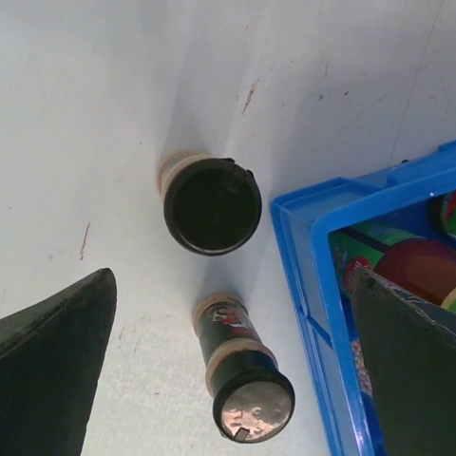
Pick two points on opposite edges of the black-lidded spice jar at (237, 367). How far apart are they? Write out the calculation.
Actual size ~ 3.7 cm
Endpoints: (206, 374), (274, 359)
Apparent size = sqrt((274 - 206)**2 + (374 - 359)**2) = 70 px
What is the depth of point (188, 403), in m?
0.306
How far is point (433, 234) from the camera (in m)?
0.314
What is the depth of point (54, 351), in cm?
9.9
